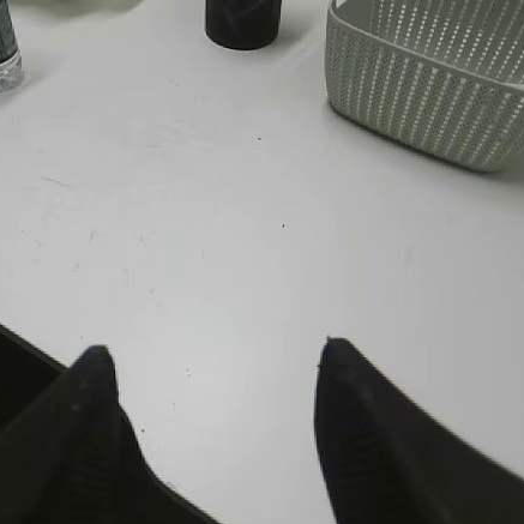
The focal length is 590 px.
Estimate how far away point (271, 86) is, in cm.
55.8
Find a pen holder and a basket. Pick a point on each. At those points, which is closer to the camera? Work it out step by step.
Pen holder: at (242, 23), depth ≈ 58.1 cm
Basket: at (450, 78), depth ≈ 43.4 cm
Compare the depths: 43.4 < 58.1
Closer to the camera: basket
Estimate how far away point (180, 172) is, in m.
0.480
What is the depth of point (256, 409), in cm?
35.2
